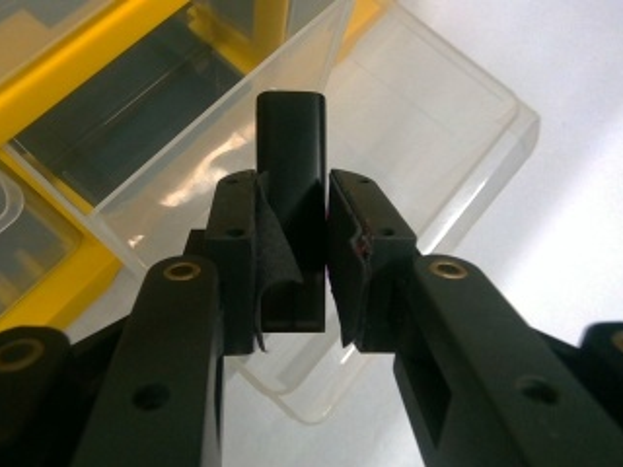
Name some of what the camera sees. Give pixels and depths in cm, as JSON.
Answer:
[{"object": "open drawer", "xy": [402, 166], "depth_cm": 24.4}, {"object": "small black rectangular block", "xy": [293, 209], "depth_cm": 10.4}]

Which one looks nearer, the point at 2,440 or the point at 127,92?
the point at 2,440

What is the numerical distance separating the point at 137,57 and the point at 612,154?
0.909ft

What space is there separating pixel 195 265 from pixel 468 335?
47mm

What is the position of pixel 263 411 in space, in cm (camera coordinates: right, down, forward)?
(-2.2, 8.1, 19.2)

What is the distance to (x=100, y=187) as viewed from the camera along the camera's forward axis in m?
0.192

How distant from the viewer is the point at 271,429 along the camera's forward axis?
19.0cm

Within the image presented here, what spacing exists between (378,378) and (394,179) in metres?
0.106

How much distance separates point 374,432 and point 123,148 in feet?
0.592

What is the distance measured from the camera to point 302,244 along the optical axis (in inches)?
4.14

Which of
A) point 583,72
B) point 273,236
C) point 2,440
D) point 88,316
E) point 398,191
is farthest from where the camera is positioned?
point 583,72

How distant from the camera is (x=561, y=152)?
0.866ft

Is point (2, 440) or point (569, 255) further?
point (569, 255)

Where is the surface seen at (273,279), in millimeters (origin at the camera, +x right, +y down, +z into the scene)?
(-8, 10, 89)

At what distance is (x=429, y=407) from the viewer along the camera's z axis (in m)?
0.074

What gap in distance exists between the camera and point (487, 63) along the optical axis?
0.278 meters

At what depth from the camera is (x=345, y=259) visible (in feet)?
0.312

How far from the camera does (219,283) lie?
0.075m
